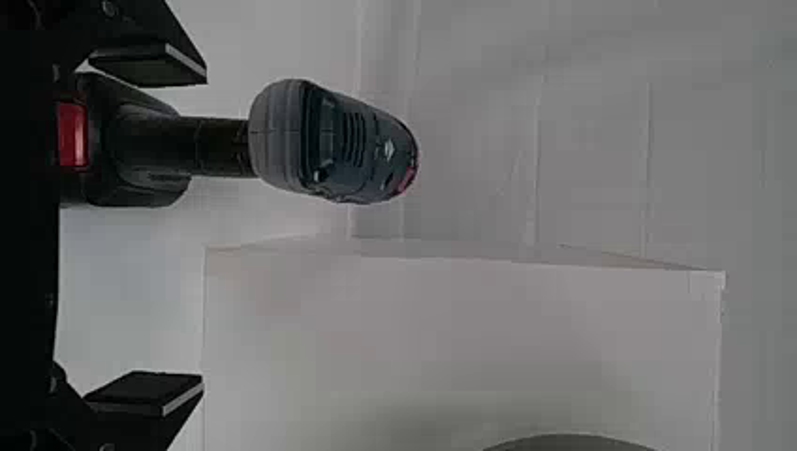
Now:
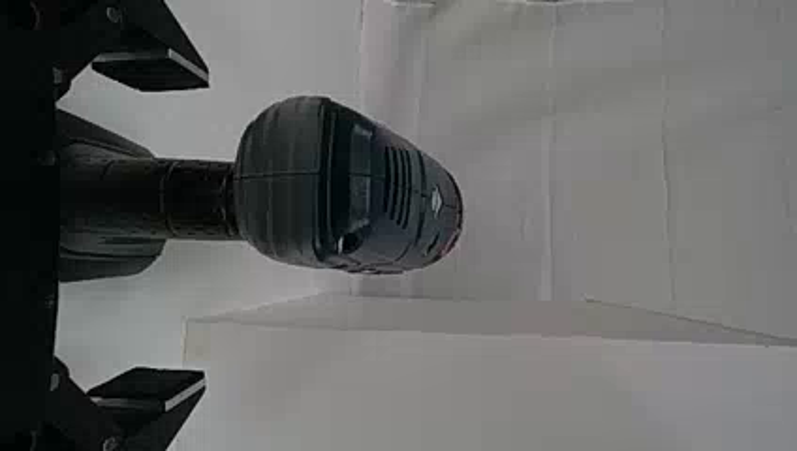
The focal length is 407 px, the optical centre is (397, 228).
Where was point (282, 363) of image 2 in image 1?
[286, 282]
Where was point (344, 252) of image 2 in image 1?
[320, 182]
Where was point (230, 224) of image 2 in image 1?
[244, 165]
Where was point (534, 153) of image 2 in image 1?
[523, 106]
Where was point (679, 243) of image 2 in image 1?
[655, 194]
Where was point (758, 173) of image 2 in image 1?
[735, 128]
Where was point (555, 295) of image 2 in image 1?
[536, 242]
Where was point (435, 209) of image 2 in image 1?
[387, 154]
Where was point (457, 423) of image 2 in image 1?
[424, 329]
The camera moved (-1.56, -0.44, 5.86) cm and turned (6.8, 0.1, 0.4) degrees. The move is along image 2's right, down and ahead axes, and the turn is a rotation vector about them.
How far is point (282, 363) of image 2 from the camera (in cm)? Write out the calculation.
Match in image 1: (286, 282)
Lens distortion: small
Without the rotation = (286, 282) rotated by (-6.8, -0.1, -0.4) degrees = (283, 333)
Disparity in y = 333 − 363 = -30 px
Pixels from centre = 333 − 228 = 105 px
Depth = (focal length × move down − pixels from centre × move ahead) ÷ disparity = (407 × (-0.44) − 105 × 5.86) ÷ (-30) = (-179.08 − 615.3) ÷ (-30) = -794.38 ÷ (-30) = 26.5 cm
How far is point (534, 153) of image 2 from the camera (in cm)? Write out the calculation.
Match in image 1: (523, 106)
Lens distortion: small
Without the rotation = (523, 106) rotated by (-6.8, -0.1, -0.4) degrees = (518, 156)
Disparity in x = 518 − 534 = -16 px
Pixels from centre = 518 − 397 = 121 px
Depth = (focal length × move right − pixels from centre × move ahead) ÷ disparity = (407 × (-1.56) − 121 × 5.86) ÷ (-16) = (-634.92 − 709.06) ÷ (-16) = -1343.98 ÷ (-16) = 84.0 cm
